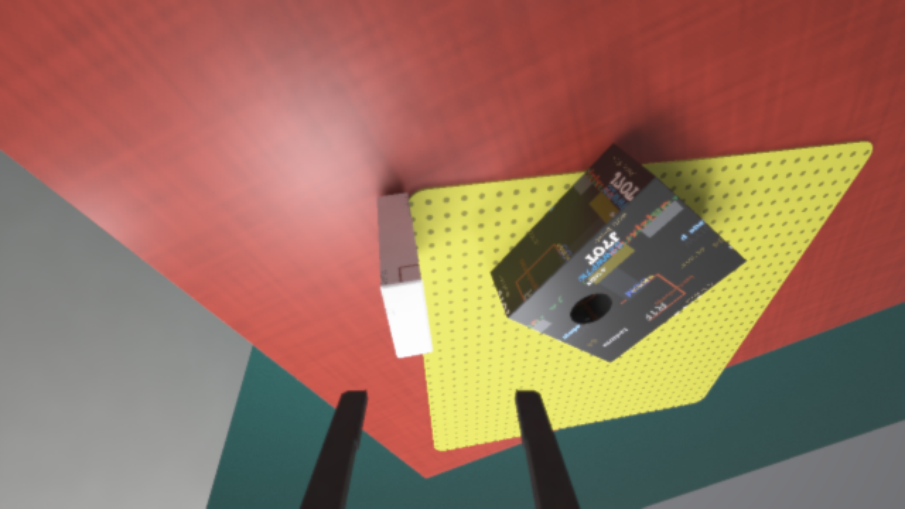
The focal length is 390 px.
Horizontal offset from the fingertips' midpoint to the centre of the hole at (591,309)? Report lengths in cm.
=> 10.0 centimeters
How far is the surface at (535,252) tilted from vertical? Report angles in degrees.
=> 0°
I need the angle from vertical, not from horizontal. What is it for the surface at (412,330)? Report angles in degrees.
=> 90°
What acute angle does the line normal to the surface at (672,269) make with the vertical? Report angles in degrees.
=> 0°
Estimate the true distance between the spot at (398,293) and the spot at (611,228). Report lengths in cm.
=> 10.1 centimeters
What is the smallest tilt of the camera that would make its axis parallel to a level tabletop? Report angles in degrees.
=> 51°
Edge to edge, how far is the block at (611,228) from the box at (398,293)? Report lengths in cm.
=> 4.5 centimeters
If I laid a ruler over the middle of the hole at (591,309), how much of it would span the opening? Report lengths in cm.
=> 2.3 centimeters
